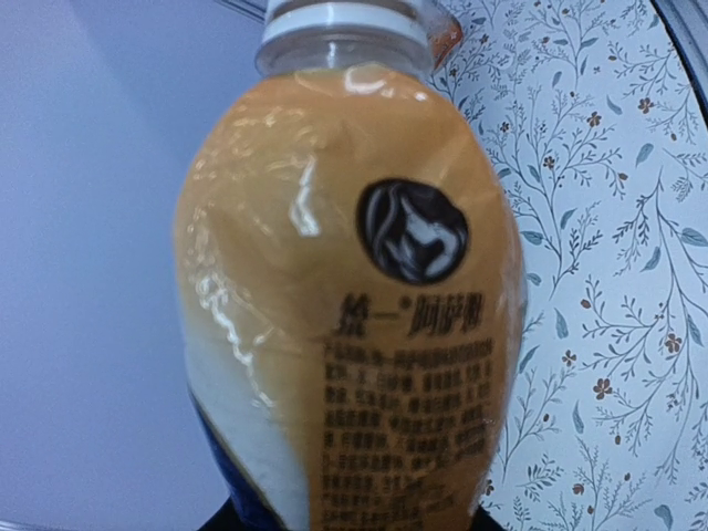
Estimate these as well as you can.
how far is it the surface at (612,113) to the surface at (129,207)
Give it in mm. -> 730 millimeters.
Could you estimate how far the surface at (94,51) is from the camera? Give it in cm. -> 55.8 centimeters.
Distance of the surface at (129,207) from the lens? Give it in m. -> 0.591 meters.
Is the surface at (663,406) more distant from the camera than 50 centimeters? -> No.
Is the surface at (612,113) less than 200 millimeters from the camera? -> No.
